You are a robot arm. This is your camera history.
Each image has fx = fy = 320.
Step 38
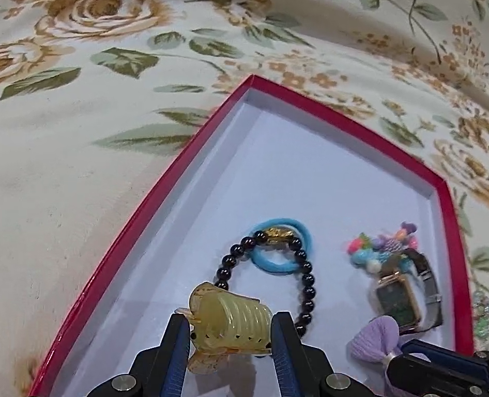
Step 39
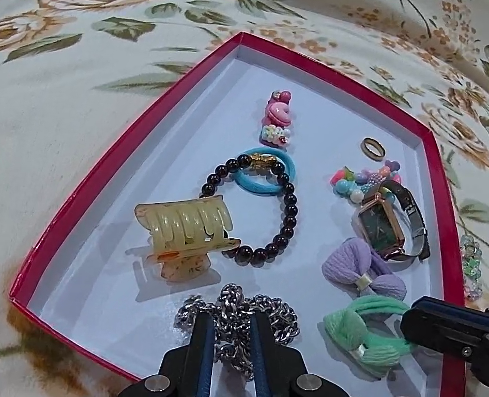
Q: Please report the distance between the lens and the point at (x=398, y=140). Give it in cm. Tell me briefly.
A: Roughly 29.6 cm from the viewpoint.
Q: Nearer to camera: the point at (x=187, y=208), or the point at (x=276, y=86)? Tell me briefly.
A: The point at (x=187, y=208).
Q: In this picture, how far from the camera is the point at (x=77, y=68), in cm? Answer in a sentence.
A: That's 25.5 cm.
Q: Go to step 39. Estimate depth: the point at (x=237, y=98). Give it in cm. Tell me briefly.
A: 24.9 cm or so.
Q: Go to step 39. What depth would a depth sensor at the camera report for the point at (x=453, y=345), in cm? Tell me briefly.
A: Roughly 11.1 cm from the viewpoint.
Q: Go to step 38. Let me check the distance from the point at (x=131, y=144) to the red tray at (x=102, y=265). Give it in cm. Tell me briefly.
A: Just about 11.8 cm.
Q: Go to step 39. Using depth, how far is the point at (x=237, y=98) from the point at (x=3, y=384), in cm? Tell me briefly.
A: About 24.9 cm apart.
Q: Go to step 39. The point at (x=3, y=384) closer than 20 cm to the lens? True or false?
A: True
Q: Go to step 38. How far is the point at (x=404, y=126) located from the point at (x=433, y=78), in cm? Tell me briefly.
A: About 24.8 cm, straight-line.
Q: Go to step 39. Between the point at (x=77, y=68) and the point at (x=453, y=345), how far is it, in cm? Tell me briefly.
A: Somewhere around 34.8 cm.
